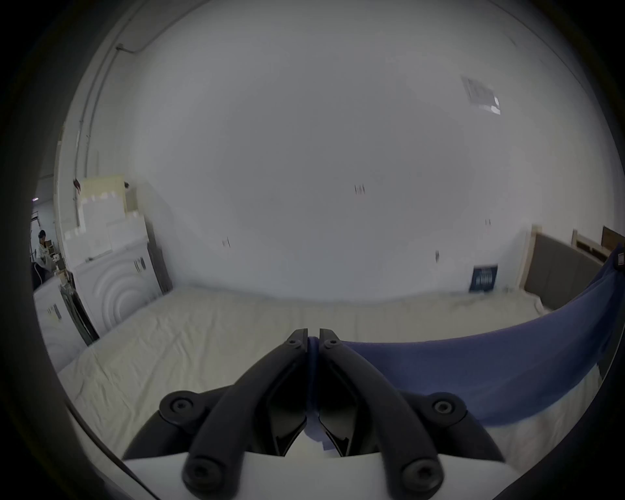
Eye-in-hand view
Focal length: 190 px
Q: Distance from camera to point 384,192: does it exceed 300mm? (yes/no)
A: yes
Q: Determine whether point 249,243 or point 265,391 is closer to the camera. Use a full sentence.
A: Measured from the camera, the closer of point 249,243 and point 265,391 is point 265,391.
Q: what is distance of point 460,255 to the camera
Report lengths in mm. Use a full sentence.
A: Point 460,255 sits 648mm from the camera.
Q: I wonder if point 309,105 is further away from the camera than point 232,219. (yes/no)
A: no
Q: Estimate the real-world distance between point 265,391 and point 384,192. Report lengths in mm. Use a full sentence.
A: The vector from point 265,391 to point 384,192 has a length of 716mm.
